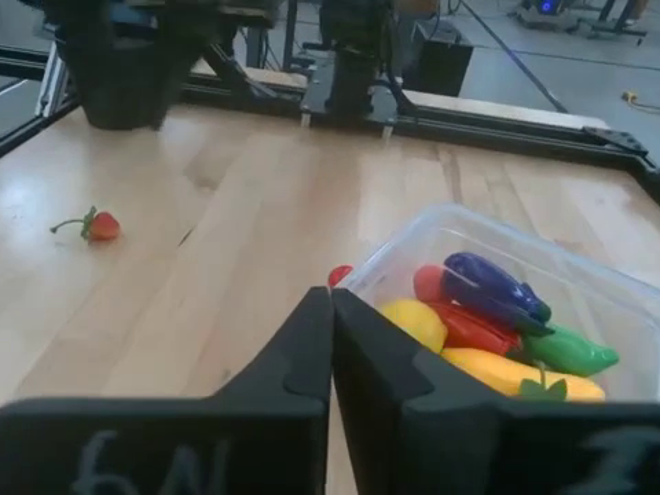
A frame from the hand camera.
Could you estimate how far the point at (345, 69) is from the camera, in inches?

22.4 in

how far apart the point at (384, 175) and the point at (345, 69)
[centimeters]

16.4 cm

